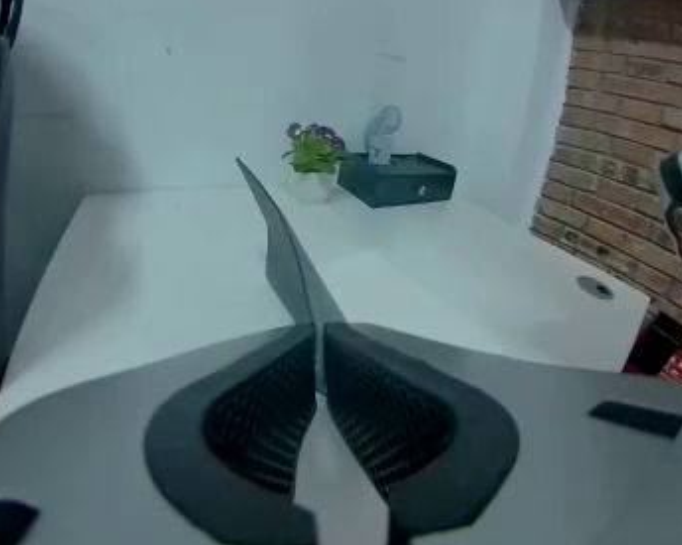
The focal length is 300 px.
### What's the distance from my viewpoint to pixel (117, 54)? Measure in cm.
Approximately 30.1 centimetres.

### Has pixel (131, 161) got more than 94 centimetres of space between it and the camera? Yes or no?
No.

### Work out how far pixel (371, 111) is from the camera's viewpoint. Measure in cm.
Approximately 59.3 centimetres.

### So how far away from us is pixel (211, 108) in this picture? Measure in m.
Approximately 0.428 metres.

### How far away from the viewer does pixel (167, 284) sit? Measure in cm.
Approximately 29.7 centimetres.

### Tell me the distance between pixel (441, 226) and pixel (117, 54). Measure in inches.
Approximately 24.8 inches.

